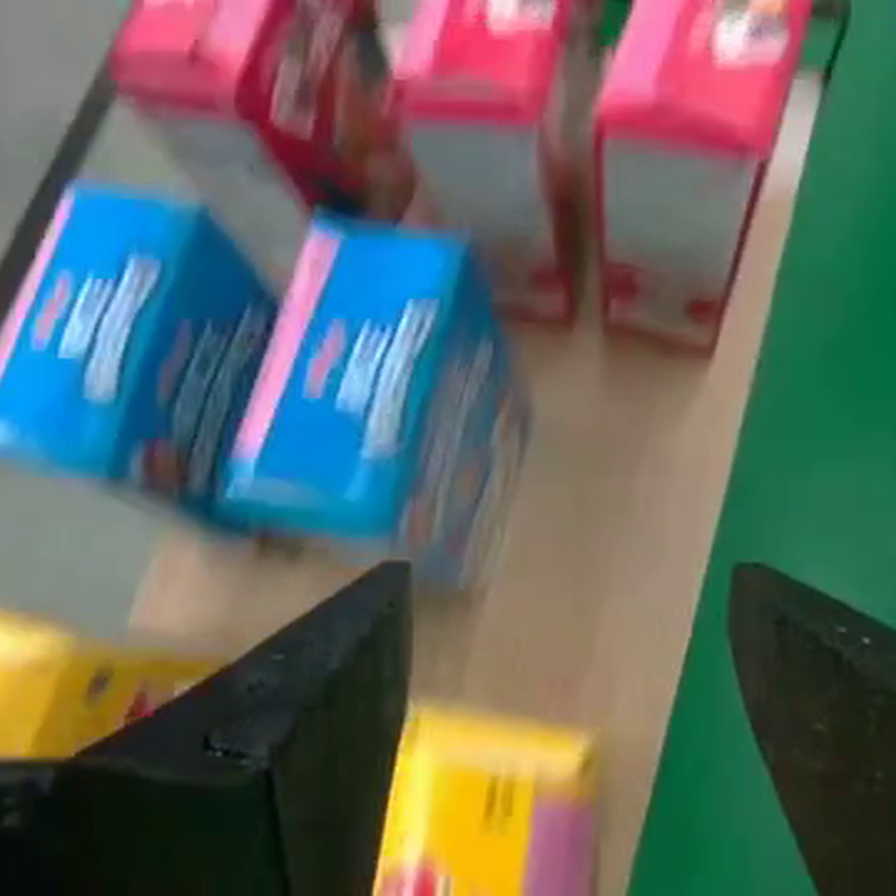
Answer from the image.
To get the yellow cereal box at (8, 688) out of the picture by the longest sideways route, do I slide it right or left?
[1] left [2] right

2

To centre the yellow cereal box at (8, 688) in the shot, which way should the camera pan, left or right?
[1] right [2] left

2

